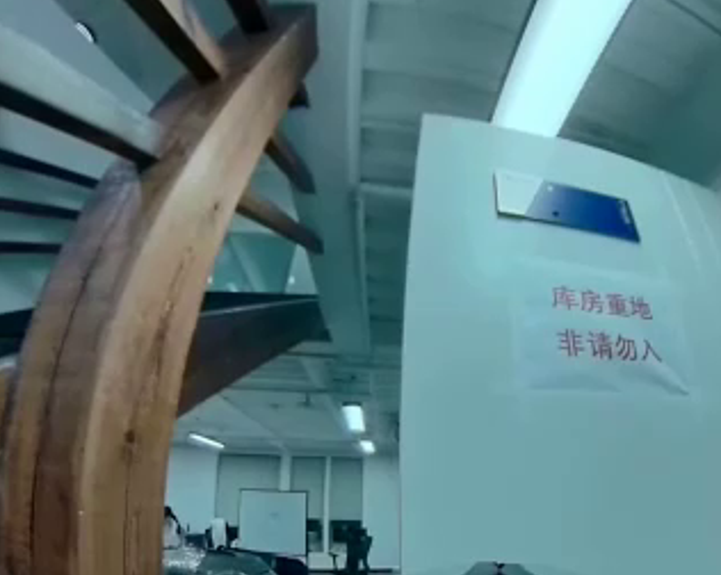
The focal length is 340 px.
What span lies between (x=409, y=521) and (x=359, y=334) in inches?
76.78

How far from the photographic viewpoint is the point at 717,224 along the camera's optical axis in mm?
532

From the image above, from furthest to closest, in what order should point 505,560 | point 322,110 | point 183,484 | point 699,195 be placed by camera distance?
point 183,484
point 322,110
point 699,195
point 505,560

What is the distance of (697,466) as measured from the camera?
0.892 feet

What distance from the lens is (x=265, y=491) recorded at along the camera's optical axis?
145.08 inches

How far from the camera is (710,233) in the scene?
51.6 centimetres

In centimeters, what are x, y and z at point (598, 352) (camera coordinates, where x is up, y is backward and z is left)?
(-7.3, -38.8, -31.7)

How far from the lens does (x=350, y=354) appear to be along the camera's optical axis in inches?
99.77

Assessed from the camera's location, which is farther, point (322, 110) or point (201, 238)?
point (322, 110)

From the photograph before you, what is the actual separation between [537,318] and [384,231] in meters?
1.46

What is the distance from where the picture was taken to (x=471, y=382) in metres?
0.39

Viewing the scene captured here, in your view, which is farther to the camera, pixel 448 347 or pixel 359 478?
pixel 359 478

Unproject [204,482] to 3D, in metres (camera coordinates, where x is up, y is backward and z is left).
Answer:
(-2.155, -3.868, 2.041)

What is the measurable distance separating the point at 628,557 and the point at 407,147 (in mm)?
1440

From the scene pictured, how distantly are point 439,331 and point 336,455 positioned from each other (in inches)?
144.92

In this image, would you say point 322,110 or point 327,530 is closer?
point 322,110

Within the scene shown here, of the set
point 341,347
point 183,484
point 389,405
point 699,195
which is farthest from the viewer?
point 183,484

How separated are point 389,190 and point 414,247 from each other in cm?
84.9

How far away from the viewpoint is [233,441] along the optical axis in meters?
3.81

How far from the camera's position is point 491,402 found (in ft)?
1.21

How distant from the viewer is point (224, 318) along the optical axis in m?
0.93

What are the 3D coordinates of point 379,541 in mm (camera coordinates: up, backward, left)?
(-2548, -2972, -25)

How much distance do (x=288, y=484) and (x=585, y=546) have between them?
12.911 ft
